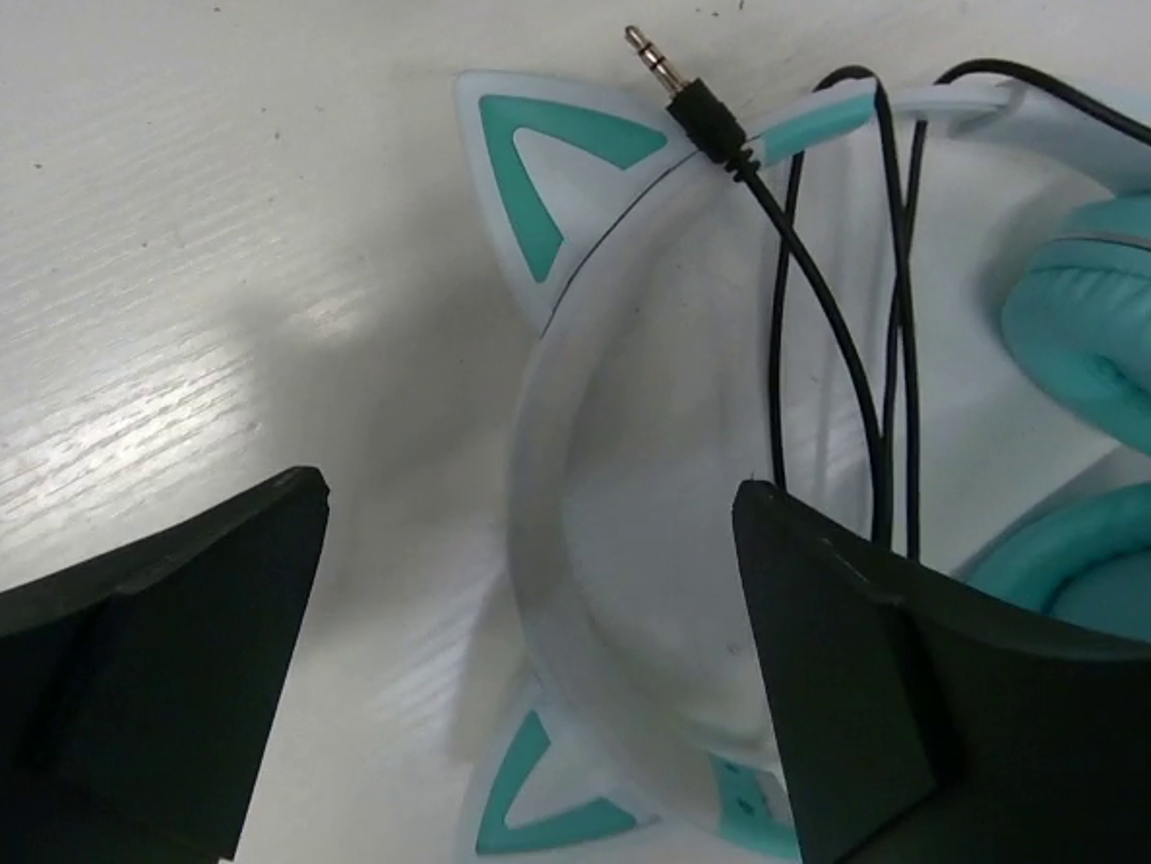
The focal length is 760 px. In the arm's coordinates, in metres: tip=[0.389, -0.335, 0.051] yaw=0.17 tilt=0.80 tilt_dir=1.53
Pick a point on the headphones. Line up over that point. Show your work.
Headphones: at (1088, 322)
Spot straight below the gripper: (504, 464)
Offset right in the picture ≈ 0.118 m
Offset up in the picture ≈ 0.035 m
Picture right, in the arm's axes = (cos(yaw), sin(yaw)) = (cos(0.17), sin(0.17)) = (0.986, 0.169)
Picture up, in the arm's axes = (-sin(yaw), cos(yaw)) = (-0.169, 0.986)
Move = offset right · picture right + offset up · picture up = 0.118 · (0.986, 0.169) + 0.035 · (-0.169, 0.986) = (0.110, 0.054) m
Target = tip + move = (0.389, -0.335) + (0.110, 0.054) = (0.499, -0.281) m
Length of the move = √(0.110² + 0.054²) = 0.123 m
Already lined up (within 0.02 m)? 0.123 ≥ 0.02, so no
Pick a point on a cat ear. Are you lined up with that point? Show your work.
Cat ear: at (562, 152)
Spot straight below the gripper: (504, 464)
Offset right in the picture ≈ 0.010 m
Offset up in the picture ≈ 0.069 m
Picture right, in the arm's axes = (cos(yaw), sin(yaw)) = (cos(0.17), sin(0.17)) = (0.986, 0.169)
Picture up, in the arm's axes = (-sin(yaw), cos(yaw)) = (-0.169, 0.986)
Move = offset right · picture right + offset up · picture up = 0.010 · (0.986, 0.169) + 0.069 · (-0.169, 0.986) = (-0.002, 0.070) m
Target = tip + move = (0.389, -0.335) + (-0.002, 0.070) = (0.387, -0.265) m
Length of the move = √((-0.002)² + 0.070²) = 0.070 m
Lined up (within 0.02 m)? 0.070 ≥ 0.02, so no
